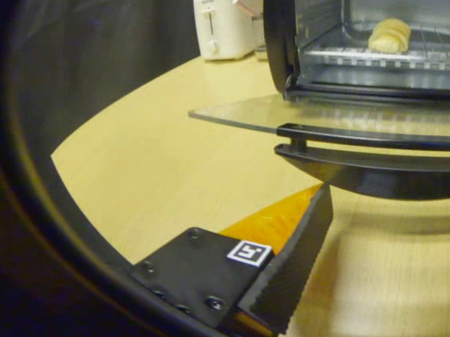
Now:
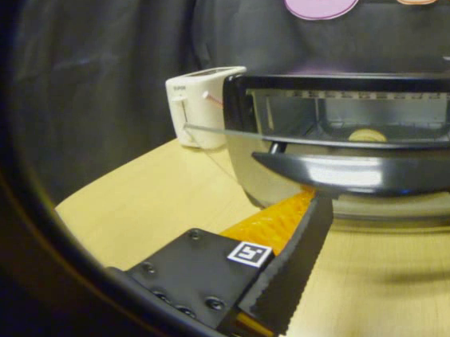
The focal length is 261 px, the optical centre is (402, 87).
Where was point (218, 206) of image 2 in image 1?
[238, 102]
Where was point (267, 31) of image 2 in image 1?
out of view
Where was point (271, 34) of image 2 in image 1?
out of view
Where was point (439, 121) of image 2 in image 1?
out of view
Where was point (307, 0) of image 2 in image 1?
out of view
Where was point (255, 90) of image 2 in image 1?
out of view
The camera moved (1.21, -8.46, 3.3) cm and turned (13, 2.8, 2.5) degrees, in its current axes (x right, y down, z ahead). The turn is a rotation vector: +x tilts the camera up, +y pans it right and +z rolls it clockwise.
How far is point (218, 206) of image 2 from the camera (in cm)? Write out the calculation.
In image 1: (238, 102)
Lens distortion: too large to triangulate
Depth ≈ 25.1 cm
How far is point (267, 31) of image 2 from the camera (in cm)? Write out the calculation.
In image 1: out of view, so can't triangulate
Depth ≈ 71.6 cm
